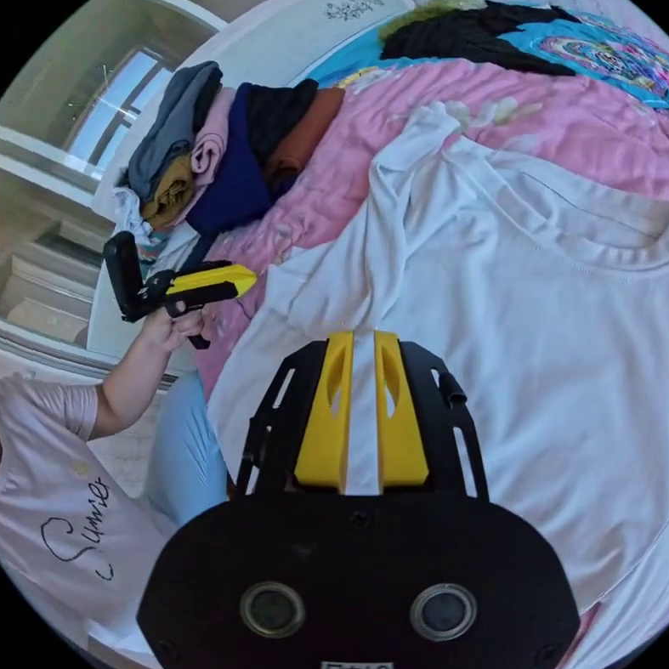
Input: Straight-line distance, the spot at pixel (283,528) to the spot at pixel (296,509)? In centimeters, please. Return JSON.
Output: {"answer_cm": 0.5}
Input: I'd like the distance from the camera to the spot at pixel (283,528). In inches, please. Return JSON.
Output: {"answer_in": 1.7}
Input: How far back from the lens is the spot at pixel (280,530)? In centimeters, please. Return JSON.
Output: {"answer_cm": 4.3}
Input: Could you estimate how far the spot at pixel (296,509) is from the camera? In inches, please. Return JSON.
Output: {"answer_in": 1.9}
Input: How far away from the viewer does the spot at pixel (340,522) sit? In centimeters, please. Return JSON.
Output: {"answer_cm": 4.4}
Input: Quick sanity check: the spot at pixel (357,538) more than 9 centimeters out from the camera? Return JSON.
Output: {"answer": false}
